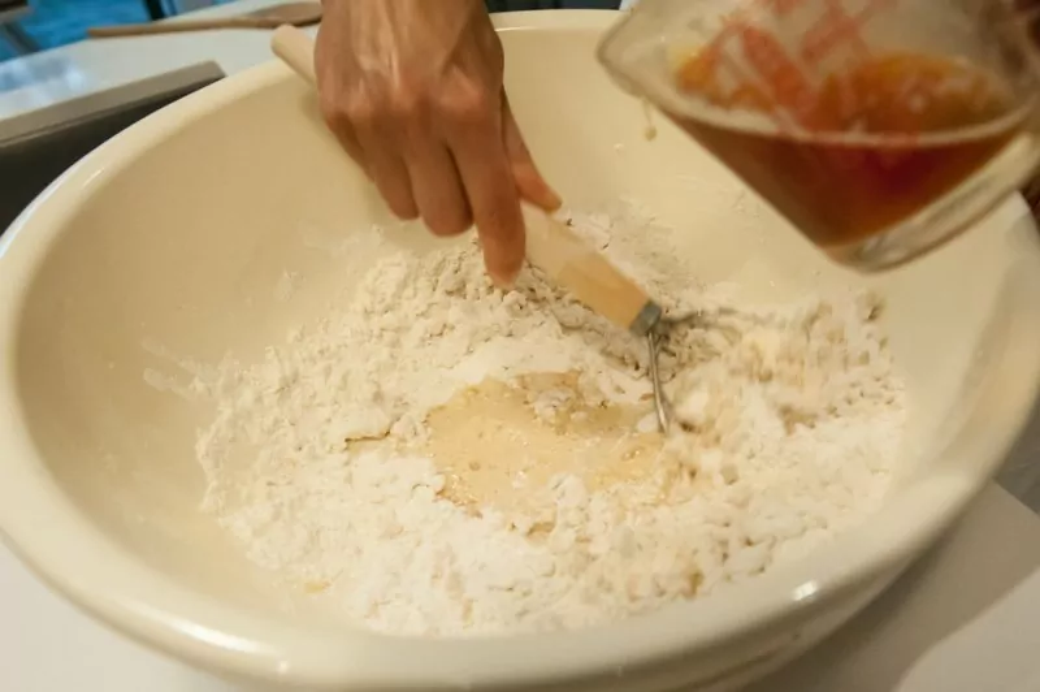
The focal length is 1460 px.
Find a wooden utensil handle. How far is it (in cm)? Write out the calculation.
Position in the image: (169, 27)
Endpoints: (87, 33), (254, 22)
Apparent size = sqrt((254 - 87)**2 + (33 - 22)**2) = 167 px
Physical size ~ 17.0 cm
Distance = focal length * physical size / apparent size = 1460 * 17.0 / 167 = 148.6 cm
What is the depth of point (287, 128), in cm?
118.6
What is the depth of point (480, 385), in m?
1.160
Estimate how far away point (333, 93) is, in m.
1.029
